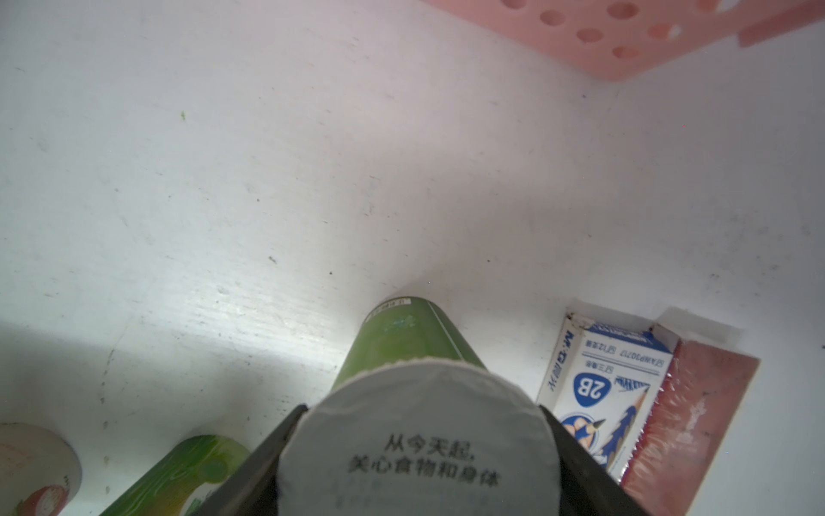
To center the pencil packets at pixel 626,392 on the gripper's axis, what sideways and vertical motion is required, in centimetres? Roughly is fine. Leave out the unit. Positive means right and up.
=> 10, -3
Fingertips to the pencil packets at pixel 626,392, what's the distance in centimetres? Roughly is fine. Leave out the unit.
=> 11
